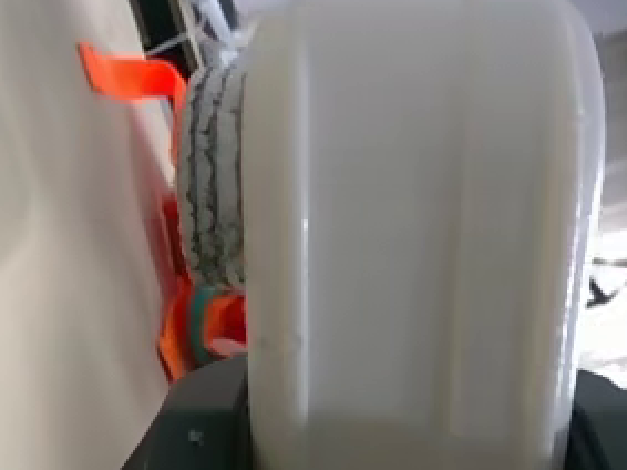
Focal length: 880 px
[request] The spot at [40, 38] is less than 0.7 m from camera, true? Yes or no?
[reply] yes
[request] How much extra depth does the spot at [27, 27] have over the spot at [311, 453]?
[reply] Roughly 0.286 m.
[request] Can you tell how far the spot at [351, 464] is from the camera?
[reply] 0.067 m.
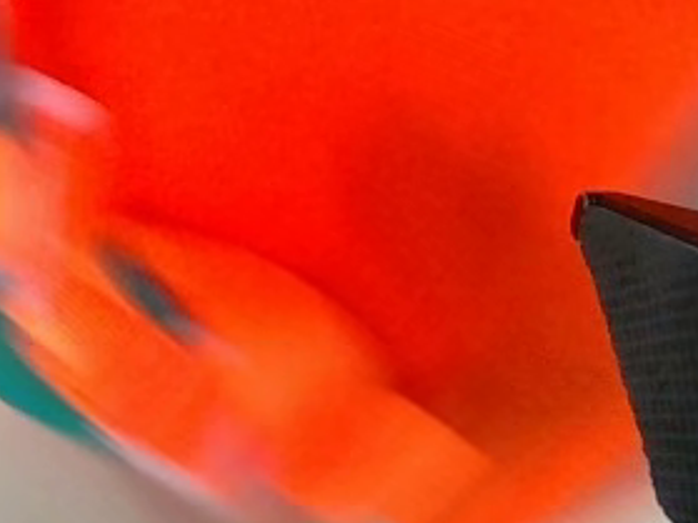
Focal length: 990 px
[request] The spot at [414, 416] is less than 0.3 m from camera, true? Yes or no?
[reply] yes
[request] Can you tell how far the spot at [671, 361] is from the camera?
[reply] 0.096 m.
